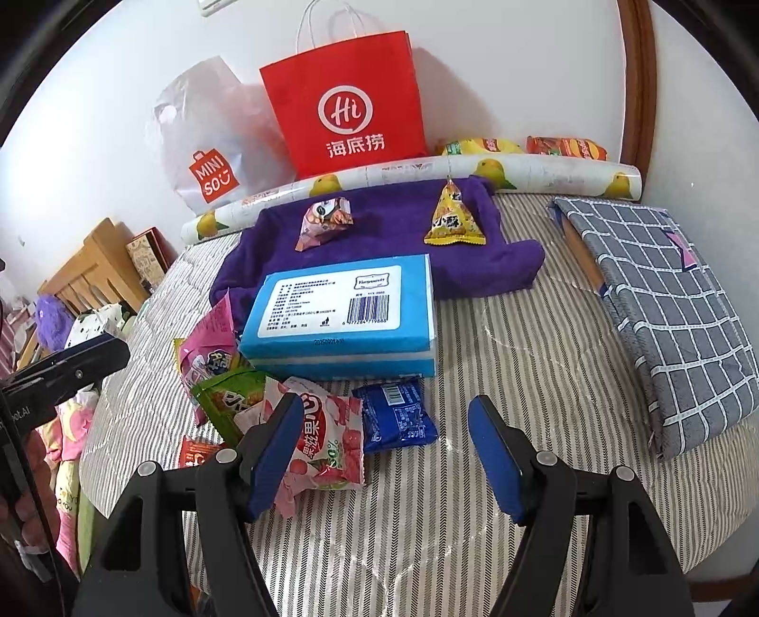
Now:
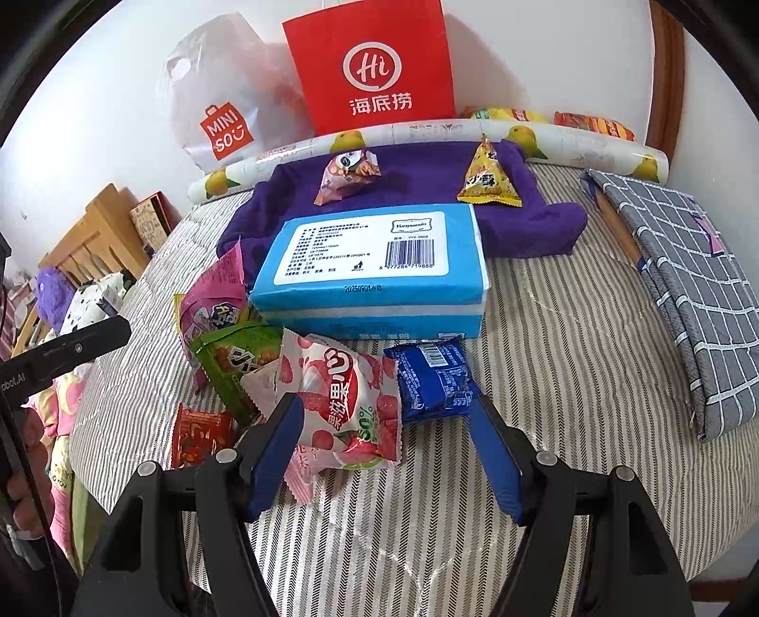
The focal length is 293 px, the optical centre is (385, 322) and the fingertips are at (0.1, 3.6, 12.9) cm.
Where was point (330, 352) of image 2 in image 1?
[303, 396]
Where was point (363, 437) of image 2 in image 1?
[331, 464]
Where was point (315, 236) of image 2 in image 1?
[291, 292]
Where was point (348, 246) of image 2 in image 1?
[318, 302]
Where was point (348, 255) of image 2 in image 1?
[317, 311]
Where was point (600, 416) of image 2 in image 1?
[549, 445]
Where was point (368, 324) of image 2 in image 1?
[338, 369]
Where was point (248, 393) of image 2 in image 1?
[241, 429]
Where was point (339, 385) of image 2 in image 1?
[311, 423]
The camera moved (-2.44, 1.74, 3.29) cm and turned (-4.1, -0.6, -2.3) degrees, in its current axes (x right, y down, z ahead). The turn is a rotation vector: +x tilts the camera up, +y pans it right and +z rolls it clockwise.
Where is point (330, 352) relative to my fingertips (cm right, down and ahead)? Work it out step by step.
Match in image 1: (303, 396)
Lens distortion: too large to triangulate
Depth by eye: about 15.4 cm
Right of the camera = (x - centre x) * depth / focal length = (330 - 385) * 15.4 / 293 = -2.9 cm
Down from the camera = (y - centre y) * depth / focal length = (352 - 322) * 15.4 / 293 = 1.6 cm
From the fingertips = (right, down, depth) - fingertips = (-2.9, 1.6, 15.4) - (0.1, 3.6, 12.9) = (-3.0, -2.0, 2.5) cm
Would closing now pinch that exact spot? no
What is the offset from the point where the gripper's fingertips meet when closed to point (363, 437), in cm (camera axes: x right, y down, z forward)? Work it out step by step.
Match in image 1: (331, 464)
Lens distortion: too large to triangulate
Depth by eye: about 13.9 cm
Right of the camera: about -1.1 cm
Down from the camera: about 5.7 cm
From the fingertips = (right, down, depth) - fingertips = (-1.1, 5.7, 13.9) - (0.1, 3.6, 12.9) = (-1.2, 2.1, 1.0) cm
Would closing now pinch that exact spot? no
